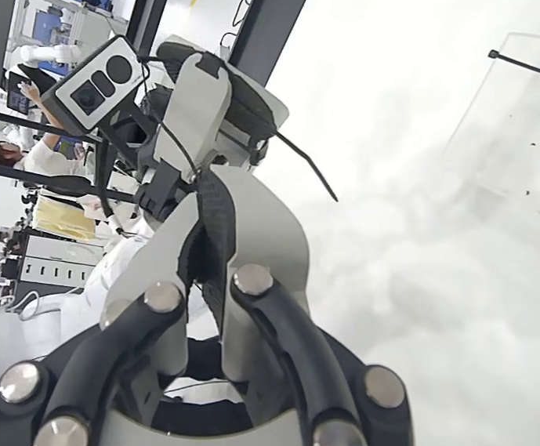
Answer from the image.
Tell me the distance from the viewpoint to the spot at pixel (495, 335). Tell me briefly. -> Roughly 26.7 centimeters.
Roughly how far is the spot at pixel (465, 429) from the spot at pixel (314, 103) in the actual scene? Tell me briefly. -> About 33.5 centimeters apart.
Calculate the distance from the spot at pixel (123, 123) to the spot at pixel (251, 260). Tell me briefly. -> I'd say 18.8 centimeters.
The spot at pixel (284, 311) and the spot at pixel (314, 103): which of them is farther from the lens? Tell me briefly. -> The spot at pixel (314, 103) is further away.
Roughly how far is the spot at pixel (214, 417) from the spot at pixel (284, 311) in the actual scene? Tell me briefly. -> Estimated: 114.1 centimeters.
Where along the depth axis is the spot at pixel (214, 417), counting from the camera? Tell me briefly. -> Close to 109.4 centimeters.
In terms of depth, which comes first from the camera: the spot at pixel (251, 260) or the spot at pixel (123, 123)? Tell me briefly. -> The spot at pixel (251, 260) is the nearer one.
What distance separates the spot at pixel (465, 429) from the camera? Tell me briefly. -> Around 27.6 centimeters.
